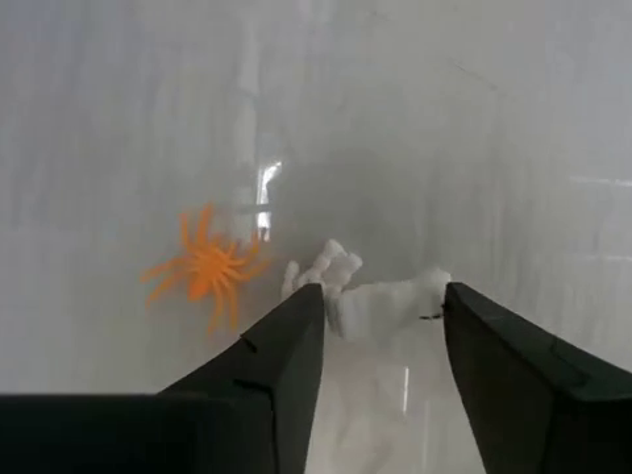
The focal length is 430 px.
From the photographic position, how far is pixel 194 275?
121 millimetres

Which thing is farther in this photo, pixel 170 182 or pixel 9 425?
pixel 170 182

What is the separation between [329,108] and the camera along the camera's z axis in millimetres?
117

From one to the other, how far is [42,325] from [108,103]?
6.3 centimetres

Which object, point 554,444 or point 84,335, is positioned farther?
point 84,335

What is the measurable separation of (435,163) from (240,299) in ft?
0.22

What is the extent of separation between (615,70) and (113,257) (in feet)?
0.49

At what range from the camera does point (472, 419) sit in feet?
0.29

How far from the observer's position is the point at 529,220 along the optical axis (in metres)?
0.12

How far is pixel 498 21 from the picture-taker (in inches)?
4.49

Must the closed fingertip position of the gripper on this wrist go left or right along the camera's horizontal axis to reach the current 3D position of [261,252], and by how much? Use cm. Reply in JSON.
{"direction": "left", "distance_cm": 3.5}

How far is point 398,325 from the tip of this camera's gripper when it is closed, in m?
0.009

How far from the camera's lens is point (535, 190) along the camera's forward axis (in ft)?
0.38

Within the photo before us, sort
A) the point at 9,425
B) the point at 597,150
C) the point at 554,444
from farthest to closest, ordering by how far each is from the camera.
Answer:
the point at 597,150 → the point at 554,444 → the point at 9,425

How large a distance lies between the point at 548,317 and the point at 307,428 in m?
0.08

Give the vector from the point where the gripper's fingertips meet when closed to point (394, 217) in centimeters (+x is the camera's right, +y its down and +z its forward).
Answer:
(0.2, -2.3, 1.1)

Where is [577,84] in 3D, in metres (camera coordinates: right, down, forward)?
(0.074, -0.043, 0.115)

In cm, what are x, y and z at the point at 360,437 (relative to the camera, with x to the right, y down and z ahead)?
(1.3, 5.8, 12.3)

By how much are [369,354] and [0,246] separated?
0.10 meters

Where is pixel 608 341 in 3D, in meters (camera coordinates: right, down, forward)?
(0.087, 0.031, 0.119)

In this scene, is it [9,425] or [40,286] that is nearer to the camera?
[9,425]

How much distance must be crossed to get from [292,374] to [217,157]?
0.230 ft

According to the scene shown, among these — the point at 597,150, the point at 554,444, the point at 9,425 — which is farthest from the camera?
the point at 597,150

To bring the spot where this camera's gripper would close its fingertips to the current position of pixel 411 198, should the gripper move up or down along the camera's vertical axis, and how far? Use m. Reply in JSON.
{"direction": "up", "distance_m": 0.029}

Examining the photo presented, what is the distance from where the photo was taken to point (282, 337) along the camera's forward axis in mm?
75

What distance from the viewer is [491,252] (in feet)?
0.39

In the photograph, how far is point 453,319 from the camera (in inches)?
3.77
